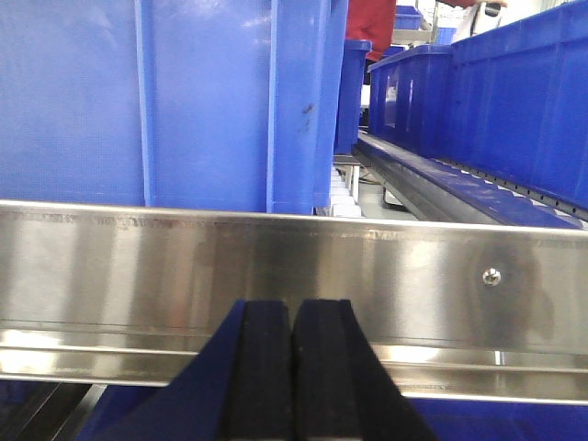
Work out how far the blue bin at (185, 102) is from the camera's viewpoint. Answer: 9.2 inches
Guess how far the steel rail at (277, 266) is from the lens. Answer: 9.0 inches
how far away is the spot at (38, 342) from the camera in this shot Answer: 9.4 inches
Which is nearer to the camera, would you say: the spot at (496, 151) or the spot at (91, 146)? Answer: the spot at (91, 146)
